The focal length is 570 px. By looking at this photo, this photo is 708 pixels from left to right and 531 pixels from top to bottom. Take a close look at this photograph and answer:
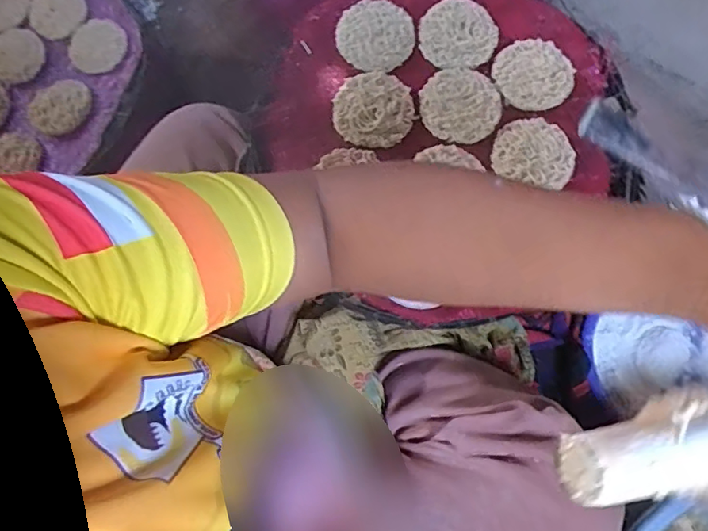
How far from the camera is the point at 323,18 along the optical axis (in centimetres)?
57.3

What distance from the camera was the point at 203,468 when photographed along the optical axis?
261 mm

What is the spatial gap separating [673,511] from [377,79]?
46.5 cm

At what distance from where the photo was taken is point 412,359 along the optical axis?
1.837ft

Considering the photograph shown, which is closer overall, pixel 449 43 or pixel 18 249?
pixel 18 249

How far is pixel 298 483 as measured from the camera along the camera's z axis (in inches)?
13.11

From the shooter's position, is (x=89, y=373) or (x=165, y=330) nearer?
(x=89, y=373)

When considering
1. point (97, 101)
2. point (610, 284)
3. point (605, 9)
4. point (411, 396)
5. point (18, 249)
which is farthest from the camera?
point (605, 9)

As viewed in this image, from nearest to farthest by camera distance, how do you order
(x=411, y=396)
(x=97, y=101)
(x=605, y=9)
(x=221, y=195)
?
1. (x=221, y=195)
2. (x=411, y=396)
3. (x=97, y=101)
4. (x=605, y=9)

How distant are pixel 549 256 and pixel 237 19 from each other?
2.291ft

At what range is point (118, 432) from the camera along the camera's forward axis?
0.234 meters

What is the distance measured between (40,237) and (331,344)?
0.336 m

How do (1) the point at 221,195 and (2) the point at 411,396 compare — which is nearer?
(1) the point at 221,195

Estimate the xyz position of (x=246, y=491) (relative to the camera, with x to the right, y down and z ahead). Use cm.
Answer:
(-5.8, 12.3, 30.6)

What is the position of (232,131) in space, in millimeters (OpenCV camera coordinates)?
(-122, -134, 573)

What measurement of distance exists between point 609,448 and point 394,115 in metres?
0.374

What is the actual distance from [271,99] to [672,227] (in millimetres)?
414

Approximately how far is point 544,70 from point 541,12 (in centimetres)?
7.2

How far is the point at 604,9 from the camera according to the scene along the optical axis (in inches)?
30.60

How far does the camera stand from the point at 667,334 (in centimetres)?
69.7

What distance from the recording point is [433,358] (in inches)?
21.92

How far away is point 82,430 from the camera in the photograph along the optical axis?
212 mm

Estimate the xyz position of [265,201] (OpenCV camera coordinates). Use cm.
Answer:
(-4.7, -3.4, 30.5)
